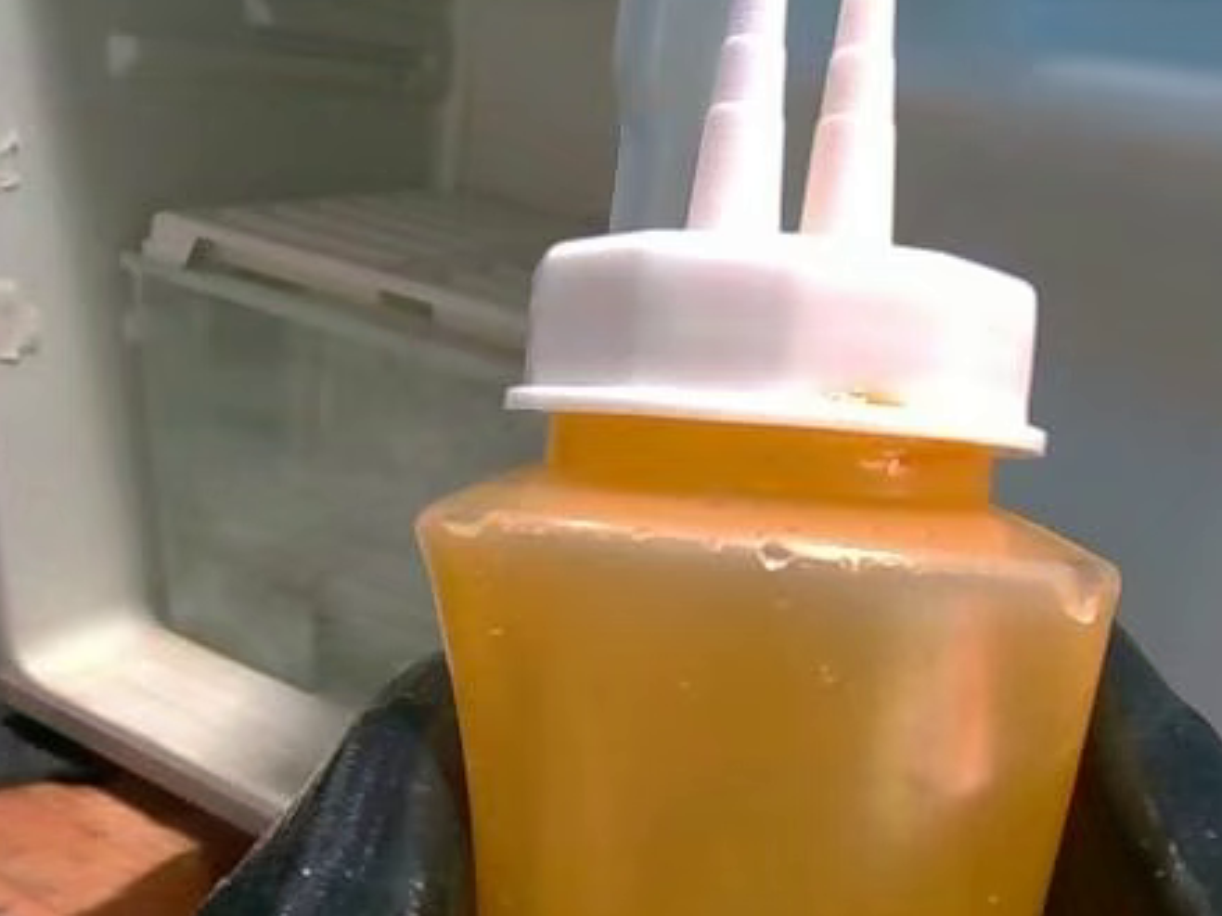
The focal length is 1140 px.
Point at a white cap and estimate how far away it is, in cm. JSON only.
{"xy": [828, 324], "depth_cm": 6.4}
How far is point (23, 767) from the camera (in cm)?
62.3
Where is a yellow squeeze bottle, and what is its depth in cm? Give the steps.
Pixel: (772, 677)
Opposite edges: (443, 620), (1109, 620)
Apparent size = 1109 - 443 = 666 px
Actual size ~ 4.0 cm
Depth = focal length * actual size / apparent size = 1140 * 4.0 / 666 = 6.8 cm
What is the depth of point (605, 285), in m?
0.07
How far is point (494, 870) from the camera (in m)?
0.07
